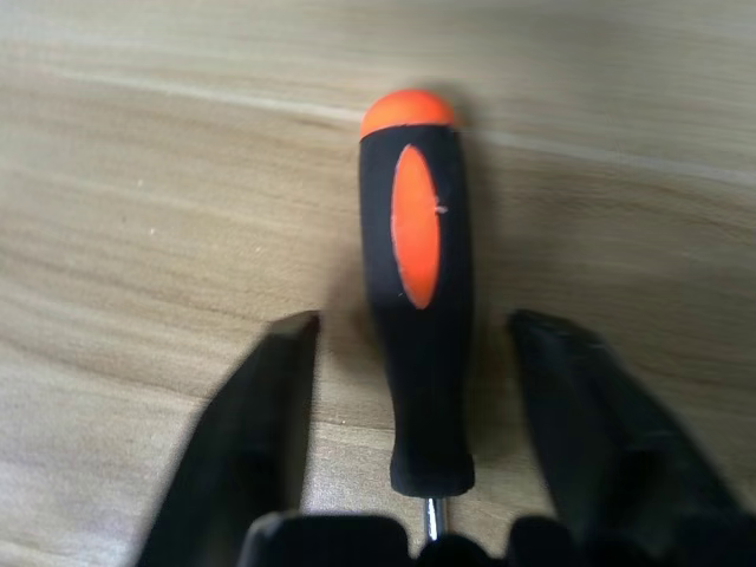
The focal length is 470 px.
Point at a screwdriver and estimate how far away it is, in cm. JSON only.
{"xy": [414, 189], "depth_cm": 9.8}
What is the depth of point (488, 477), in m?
0.110
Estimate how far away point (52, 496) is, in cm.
11.9
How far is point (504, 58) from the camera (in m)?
0.121
